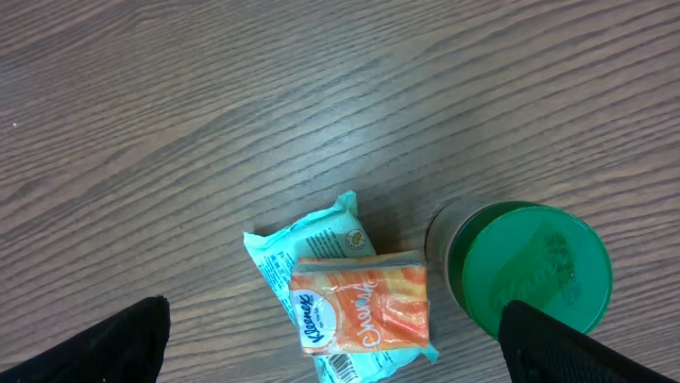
left or right for the green cap
right
Gripper pointing at the pale teal packet at <326, 235> with under 2 cm of offset from its axis?
no
Find: distance between gripper tips and the orange packet at <357, 296>. (Unit: cm)
~8.3 cm
Would the hand remain short of the green cap following a 3 cm forward move along its axis?
yes
